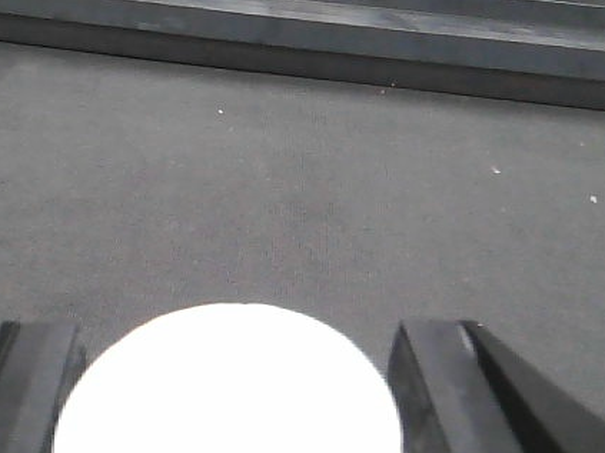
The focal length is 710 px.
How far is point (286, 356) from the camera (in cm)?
12.8
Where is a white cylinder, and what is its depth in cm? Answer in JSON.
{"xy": [229, 417], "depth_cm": 11.9}
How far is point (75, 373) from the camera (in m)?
0.10
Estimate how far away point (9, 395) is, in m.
0.09
